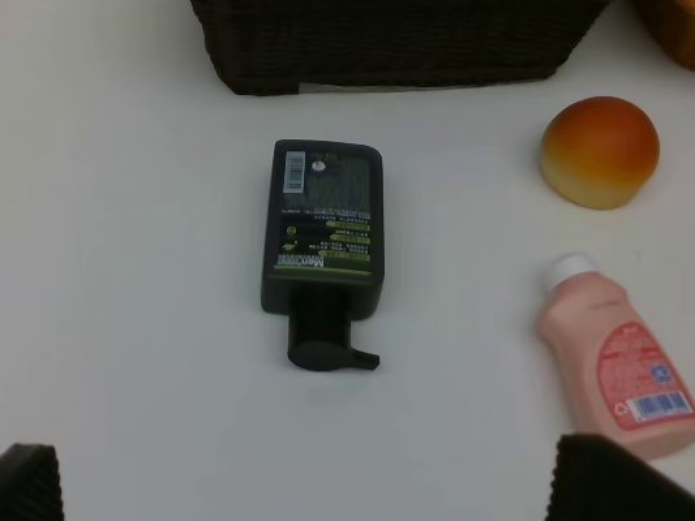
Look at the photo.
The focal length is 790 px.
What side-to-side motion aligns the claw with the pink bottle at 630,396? 160 mm to the right
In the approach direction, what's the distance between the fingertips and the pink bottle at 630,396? 219 mm
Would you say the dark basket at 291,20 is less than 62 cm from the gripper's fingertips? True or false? True
